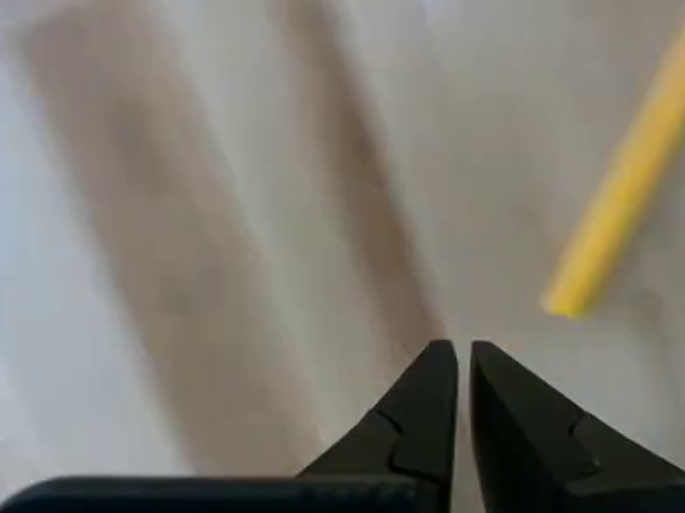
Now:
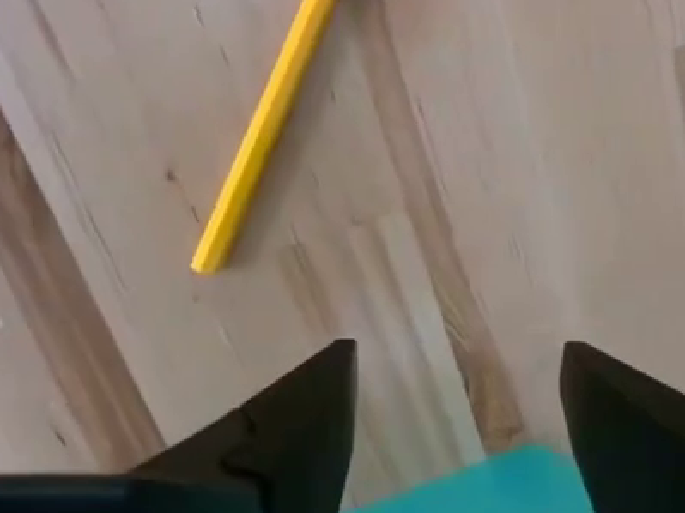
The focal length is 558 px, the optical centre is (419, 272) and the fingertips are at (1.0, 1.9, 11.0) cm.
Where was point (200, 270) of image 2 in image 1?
[553, 314]
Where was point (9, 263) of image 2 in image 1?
[369, 284]
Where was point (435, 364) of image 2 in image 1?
out of view
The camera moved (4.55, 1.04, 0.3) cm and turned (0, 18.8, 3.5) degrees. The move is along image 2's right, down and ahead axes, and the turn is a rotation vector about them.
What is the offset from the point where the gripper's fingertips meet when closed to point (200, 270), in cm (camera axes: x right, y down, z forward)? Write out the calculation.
Same point in image 1: (553, 314)
Lens distortion: small
With the camera's turn undone = (553, 314) rotated by (0, -18.8, -3.5) degrees = (370, 310)
Parallax in x = 370 - 200 = 170 px
Pixels from centre = 370 - 419 = -49 px
Depth = (focal length × move right - pixels from centre × move ahead) / parallax = (558 × 4.55 - (-49) × 0.3) / 170 = (2538.9 - (-14.7)) / 170 = 2553.6 / 170 = 15.0 cm
Right of the camera = (x - centre x) × depth / focal length = (200 - 419) × 15.0 / 558 = -5.9 cm
Down from the camera = (y - centre y) × depth / focal length = (270 - 272) × 15.0 / 558 = -0.1 cm
Offset = (right, down, depth) - fingertips = (-5.9, -0.1, 15.0) - (1.0, 1.9, 11.0) = (-6.9, -2.0, 4.0) cm
Would closing now pinch that exact spot? no
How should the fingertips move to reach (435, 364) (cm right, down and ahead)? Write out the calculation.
Same point in image 1: out of view, so can't triangulate
Depth by eye ≈ 17.4 cm
Right of the camera = (x - centre x) × depth / focal length = (435 - 419) × 17.4 / 558 = 0.5 cm
Down from the camera = (y - centre y) × depth / focal length = (364 - 272) × 17.4 / 558 = 2.9 cm
Offset = (right, down, depth) - fingertips = (0.5, 2.9, 17.4) - (1.0, 1.9, 11.0) = (-0.5, 1.0, 6.4) cm
Would closing now pinch that exact spot? no
